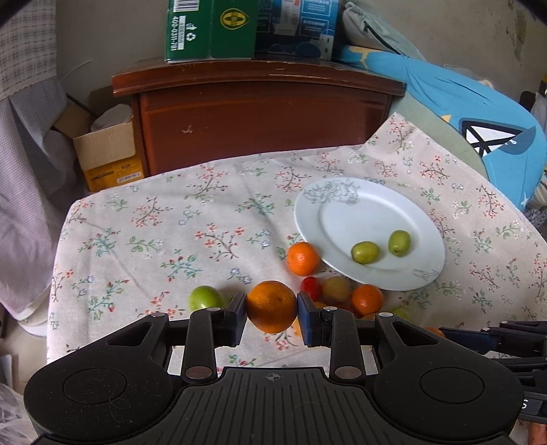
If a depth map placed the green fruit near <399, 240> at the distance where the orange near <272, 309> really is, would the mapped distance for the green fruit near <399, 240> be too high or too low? too low
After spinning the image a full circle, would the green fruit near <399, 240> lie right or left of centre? right
